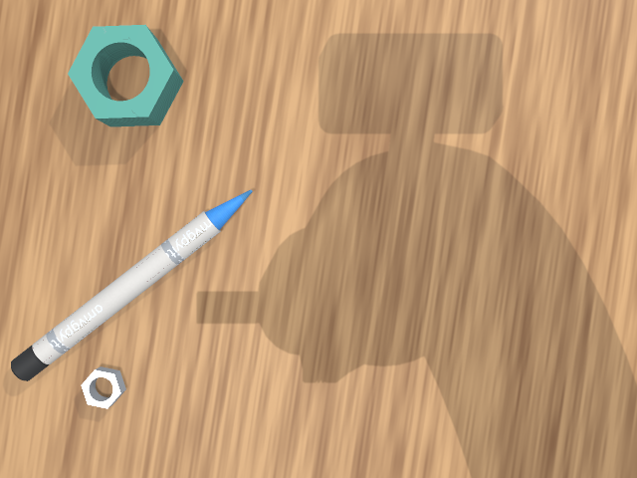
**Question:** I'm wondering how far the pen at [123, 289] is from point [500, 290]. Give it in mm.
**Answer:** 137 mm

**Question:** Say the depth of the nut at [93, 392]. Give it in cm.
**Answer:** 24.7 cm

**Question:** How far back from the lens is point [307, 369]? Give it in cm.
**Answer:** 25.1 cm

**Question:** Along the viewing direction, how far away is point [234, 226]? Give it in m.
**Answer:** 0.251 m

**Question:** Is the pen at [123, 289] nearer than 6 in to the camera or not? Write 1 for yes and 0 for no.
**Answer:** 0

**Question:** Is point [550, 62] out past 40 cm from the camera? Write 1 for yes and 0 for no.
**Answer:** 0

